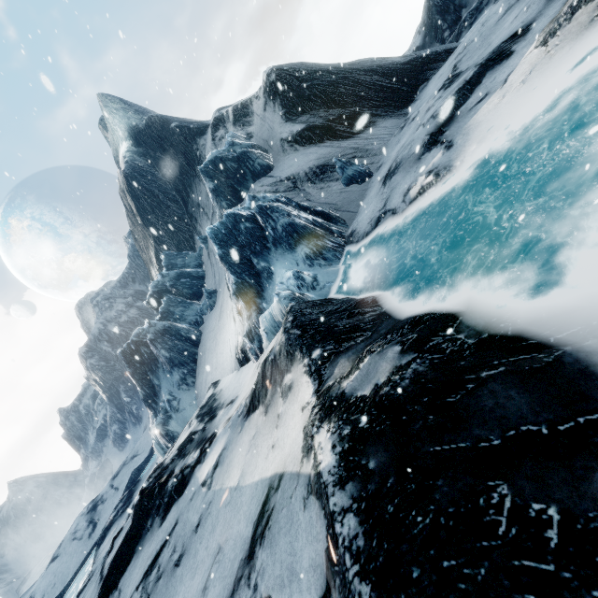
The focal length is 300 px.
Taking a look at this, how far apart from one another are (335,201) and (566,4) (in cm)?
1043

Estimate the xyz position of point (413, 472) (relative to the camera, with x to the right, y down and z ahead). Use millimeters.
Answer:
(1066, 1615, 2785)

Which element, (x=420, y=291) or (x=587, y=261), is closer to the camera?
(x=587, y=261)

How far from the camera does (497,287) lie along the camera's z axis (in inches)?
175

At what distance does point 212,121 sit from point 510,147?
31.1m

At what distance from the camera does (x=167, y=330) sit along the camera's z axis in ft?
78.7

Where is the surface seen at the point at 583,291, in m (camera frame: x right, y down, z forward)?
(3.14, -0.08, 3.30)

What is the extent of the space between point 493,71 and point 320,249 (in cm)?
811

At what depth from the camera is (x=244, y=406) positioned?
9.39 m

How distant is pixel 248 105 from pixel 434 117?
22.4 meters

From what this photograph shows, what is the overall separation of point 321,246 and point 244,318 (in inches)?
213

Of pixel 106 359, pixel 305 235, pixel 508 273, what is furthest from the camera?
pixel 106 359

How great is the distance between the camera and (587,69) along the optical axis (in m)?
5.73

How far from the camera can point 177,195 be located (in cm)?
3569

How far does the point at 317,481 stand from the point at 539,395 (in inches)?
99.1

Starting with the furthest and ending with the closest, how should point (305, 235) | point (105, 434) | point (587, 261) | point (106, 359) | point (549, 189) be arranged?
point (105, 434) → point (106, 359) → point (305, 235) → point (549, 189) → point (587, 261)

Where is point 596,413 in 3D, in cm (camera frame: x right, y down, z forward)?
(232, 89, 233)

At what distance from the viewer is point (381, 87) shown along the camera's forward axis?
20297 millimetres

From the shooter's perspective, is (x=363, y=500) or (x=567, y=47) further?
(x=567, y=47)

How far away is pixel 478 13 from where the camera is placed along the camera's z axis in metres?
20.0

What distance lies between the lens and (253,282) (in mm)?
15047

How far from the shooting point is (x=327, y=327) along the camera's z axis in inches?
275

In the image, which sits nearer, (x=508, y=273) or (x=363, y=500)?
(x=363, y=500)
